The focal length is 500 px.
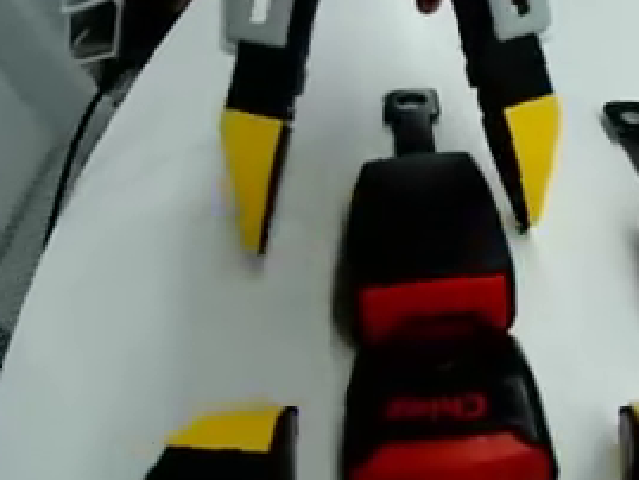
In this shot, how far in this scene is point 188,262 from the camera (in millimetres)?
202

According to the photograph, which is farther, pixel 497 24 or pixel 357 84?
pixel 357 84

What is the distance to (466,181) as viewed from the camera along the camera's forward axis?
0.161 metres

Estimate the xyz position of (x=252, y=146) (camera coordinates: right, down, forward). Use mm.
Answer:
(-23, -31, 167)

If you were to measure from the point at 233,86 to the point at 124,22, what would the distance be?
5.524 feet

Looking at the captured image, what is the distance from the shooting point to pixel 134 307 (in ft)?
0.623

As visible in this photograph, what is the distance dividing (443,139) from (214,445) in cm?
17.5

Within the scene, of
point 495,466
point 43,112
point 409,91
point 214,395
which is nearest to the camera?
point 495,466

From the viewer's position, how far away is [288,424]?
10.9 cm

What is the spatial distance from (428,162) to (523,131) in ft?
0.116

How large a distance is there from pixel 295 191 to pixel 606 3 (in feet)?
0.983

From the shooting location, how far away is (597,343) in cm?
13.6

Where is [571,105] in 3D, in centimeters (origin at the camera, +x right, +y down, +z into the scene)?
(12.6, -6.8, 22.5)

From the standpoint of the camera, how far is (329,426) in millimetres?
141

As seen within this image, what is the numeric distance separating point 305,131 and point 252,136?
0.088 metres

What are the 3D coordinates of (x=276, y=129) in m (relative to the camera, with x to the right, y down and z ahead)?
(-0.015, -0.036, 0.163)

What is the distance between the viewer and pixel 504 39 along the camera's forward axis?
149 mm

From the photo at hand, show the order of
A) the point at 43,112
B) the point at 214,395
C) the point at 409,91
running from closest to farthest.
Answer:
the point at 214,395 < the point at 409,91 < the point at 43,112

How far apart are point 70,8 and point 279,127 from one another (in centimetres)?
192.0

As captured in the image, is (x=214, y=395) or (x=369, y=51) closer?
(x=214, y=395)

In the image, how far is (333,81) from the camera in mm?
283

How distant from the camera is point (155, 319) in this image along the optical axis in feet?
0.603

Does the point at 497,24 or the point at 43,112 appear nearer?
the point at 497,24
